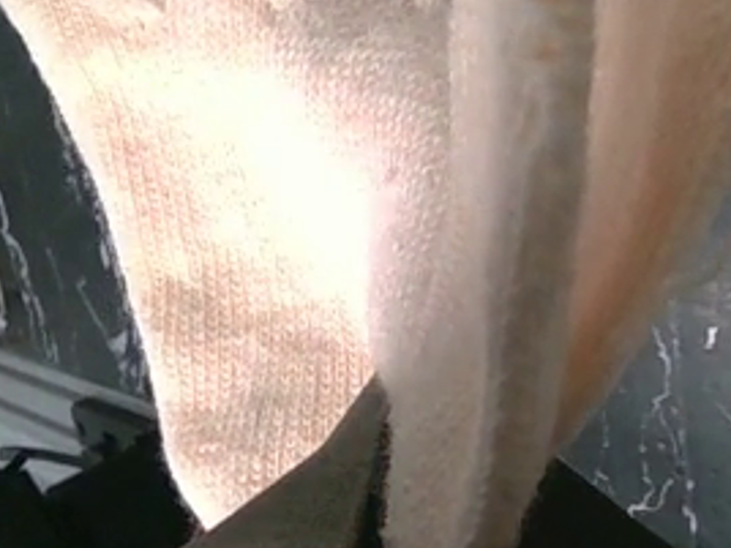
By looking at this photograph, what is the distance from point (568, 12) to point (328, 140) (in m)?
0.07

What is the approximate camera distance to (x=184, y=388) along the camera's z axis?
0.566 ft

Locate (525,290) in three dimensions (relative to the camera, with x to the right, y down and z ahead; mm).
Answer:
(12, 1, 79)

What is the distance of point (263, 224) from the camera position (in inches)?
6.38

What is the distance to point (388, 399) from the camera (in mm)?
123

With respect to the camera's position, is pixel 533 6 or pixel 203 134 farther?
pixel 203 134

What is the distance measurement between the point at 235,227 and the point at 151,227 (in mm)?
16

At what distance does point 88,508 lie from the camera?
0.56m

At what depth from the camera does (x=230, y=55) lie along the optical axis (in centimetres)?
15.5

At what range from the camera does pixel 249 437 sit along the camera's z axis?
167 mm

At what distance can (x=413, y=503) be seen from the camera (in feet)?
0.29

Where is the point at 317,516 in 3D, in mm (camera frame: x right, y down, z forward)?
(-4, 20, 90)

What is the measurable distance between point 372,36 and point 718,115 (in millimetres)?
57

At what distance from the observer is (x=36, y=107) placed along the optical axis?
59.4 cm

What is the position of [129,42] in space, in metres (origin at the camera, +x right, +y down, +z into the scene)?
(-0.035, -0.035, 0.163)

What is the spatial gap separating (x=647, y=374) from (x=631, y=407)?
0.053 ft

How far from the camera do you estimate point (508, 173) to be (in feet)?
0.25

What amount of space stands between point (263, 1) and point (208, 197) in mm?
32

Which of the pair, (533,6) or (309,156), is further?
(309,156)

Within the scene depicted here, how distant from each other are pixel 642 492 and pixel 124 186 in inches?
9.57
